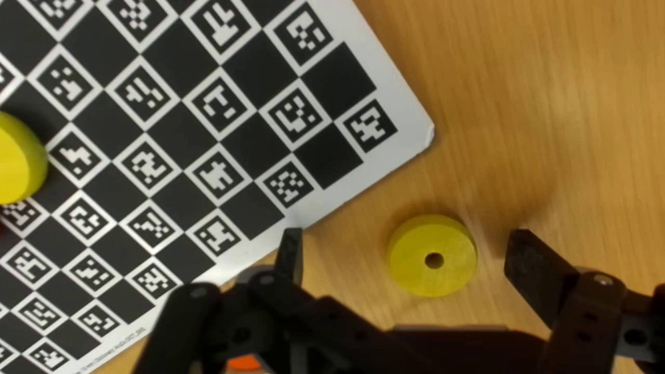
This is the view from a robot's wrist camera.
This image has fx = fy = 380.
- How wide does the yellow disc measure? Tell me briefly.
- The yellow disc: about 3.6 cm.
- Depth to the flat board, please. Tell me briefly.
- Roughly 14.6 cm from the viewpoint.
